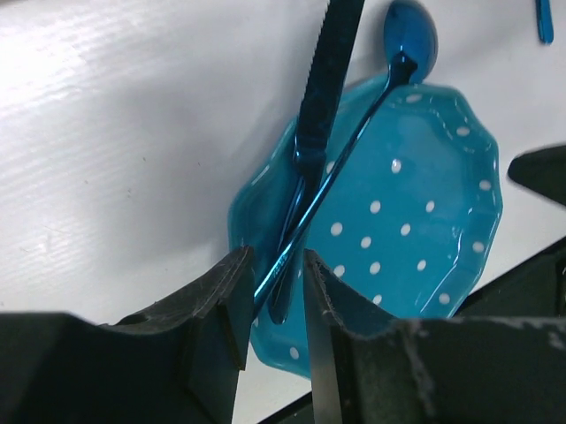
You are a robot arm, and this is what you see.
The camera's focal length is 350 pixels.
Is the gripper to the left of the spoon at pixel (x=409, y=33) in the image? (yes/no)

Yes

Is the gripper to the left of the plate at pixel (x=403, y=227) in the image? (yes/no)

Yes

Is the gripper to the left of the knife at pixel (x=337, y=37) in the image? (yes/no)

Yes

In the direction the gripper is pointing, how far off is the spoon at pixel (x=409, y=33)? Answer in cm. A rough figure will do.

11 centimeters

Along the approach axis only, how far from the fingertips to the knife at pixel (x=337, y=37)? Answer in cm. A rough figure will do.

9 centimeters

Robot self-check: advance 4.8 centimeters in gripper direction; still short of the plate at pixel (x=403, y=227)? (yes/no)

Yes

